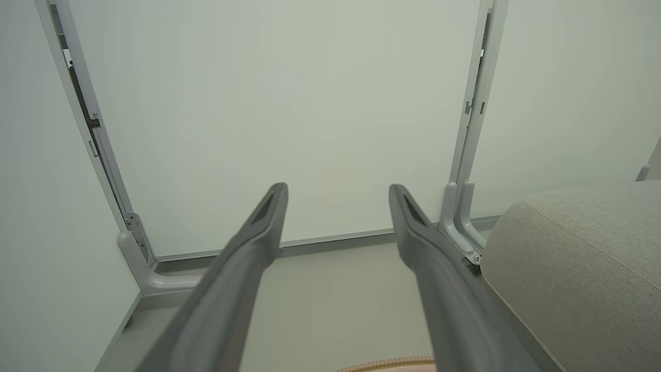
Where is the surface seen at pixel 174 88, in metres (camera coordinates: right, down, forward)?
(-0.364, -0.210, 0.574)

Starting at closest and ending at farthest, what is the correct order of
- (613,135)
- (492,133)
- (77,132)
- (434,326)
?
(434,326)
(77,132)
(492,133)
(613,135)

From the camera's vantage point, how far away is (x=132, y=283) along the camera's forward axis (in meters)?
0.591

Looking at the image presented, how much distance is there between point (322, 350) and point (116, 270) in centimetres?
49.7

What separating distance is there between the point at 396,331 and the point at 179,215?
64.9 centimetres

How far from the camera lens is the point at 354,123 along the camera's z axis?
69.6 centimetres

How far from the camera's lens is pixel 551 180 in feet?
3.046

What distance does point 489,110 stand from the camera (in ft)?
2.511

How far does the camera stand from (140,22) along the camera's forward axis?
20.00 inches

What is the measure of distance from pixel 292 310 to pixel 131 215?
50.2cm

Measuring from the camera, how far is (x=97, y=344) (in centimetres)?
46.2

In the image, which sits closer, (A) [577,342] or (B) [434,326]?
(B) [434,326]

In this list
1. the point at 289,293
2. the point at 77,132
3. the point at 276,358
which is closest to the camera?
the point at 77,132

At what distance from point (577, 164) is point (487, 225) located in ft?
1.374

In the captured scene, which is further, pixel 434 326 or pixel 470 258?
pixel 470 258

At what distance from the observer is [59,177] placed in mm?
410

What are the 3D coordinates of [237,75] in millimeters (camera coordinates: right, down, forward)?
(-222, -245, 590)

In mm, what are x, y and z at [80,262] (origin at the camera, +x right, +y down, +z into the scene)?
(-467, 154, 444)

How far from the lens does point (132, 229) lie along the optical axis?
68.4 cm

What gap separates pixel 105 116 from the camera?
565mm

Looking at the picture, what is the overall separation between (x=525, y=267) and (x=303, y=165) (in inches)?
22.09

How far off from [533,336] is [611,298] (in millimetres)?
184

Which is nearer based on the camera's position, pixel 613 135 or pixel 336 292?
pixel 336 292
